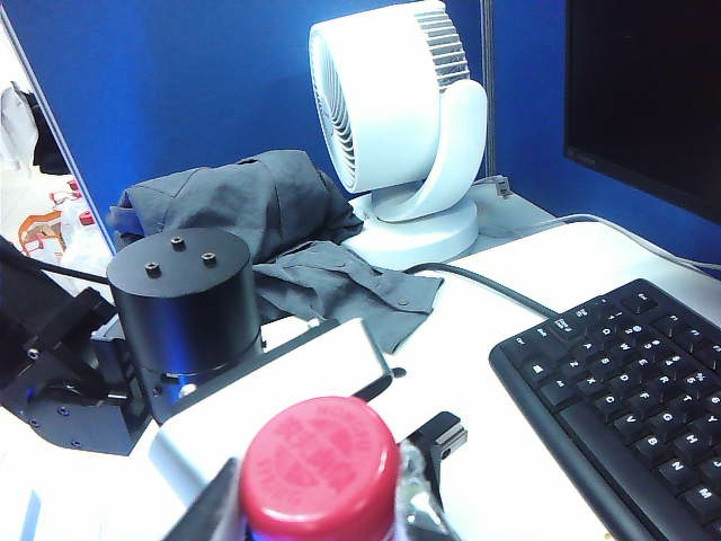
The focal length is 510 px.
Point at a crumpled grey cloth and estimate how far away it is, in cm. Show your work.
Location: (260, 215)
Endpoints: (163, 176), (428, 308)
Size in the image = √((428 − 163)² + (308 − 176)²) = 296 px
Physical size ≈ 29.1 cm
Distance from the camera = focal length × physical size ÷ size in the image = 510 × 29.1 ÷ 296 = 50.1 cm
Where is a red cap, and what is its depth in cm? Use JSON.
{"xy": [321, 462], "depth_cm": 9.0}
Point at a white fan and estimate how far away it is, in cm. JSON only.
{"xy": [394, 125], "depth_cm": 50.7}
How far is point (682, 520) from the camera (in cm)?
26.3
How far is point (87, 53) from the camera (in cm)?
54.8
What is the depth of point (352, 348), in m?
0.17
